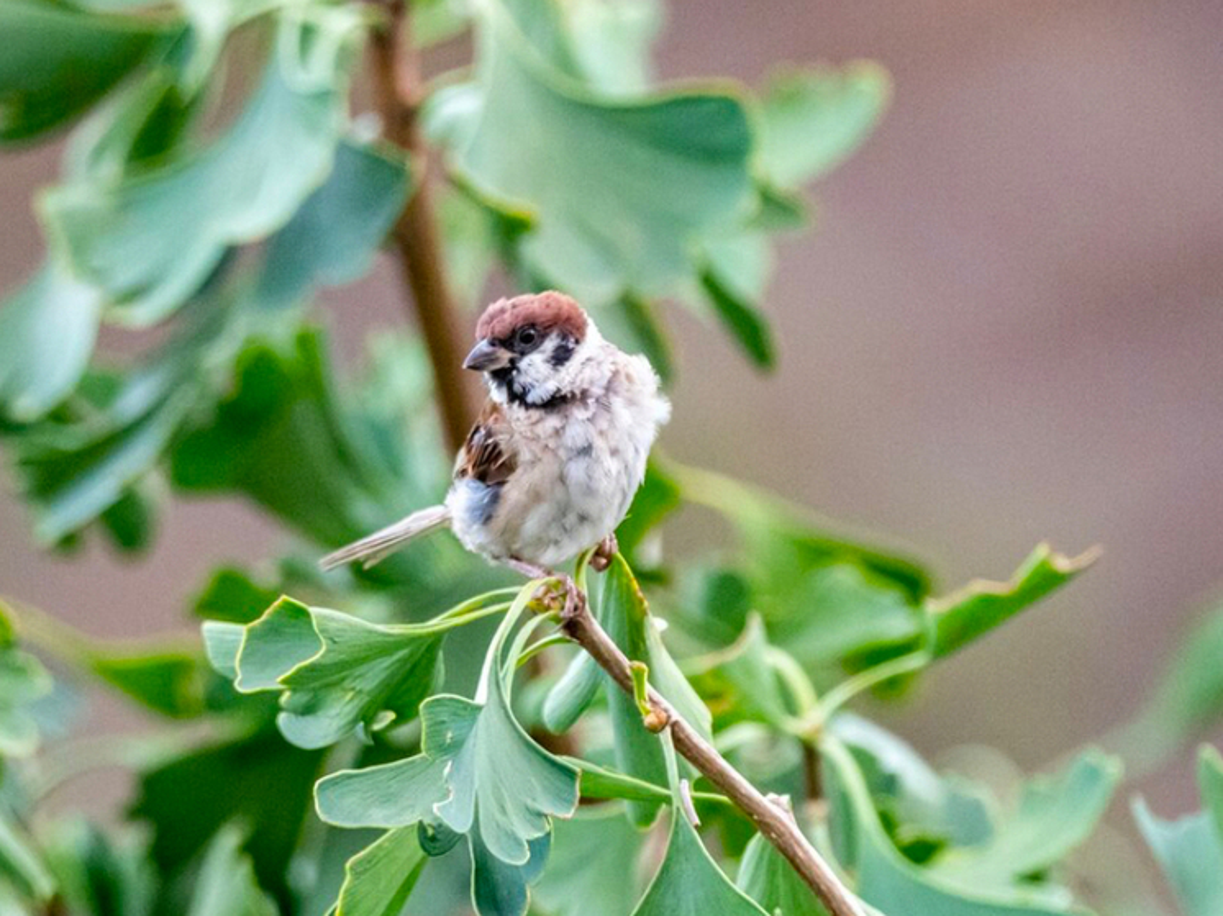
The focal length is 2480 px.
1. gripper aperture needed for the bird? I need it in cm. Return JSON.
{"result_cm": 5.0}
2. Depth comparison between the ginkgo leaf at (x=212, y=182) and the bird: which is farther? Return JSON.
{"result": "ginkgo leaf"}
